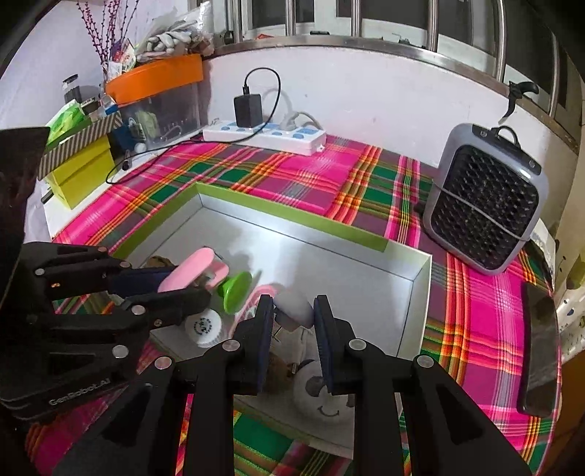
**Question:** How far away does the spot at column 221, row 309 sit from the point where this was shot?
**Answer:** 15.4 cm

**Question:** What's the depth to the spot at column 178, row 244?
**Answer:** 20.9 cm

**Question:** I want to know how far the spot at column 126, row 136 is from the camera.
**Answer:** 42.5 cm

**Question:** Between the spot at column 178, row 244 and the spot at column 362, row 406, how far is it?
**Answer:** 21.4 cm

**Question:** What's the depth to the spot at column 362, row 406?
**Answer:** 5.1 cm

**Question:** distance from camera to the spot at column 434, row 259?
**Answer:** 19.5 cm

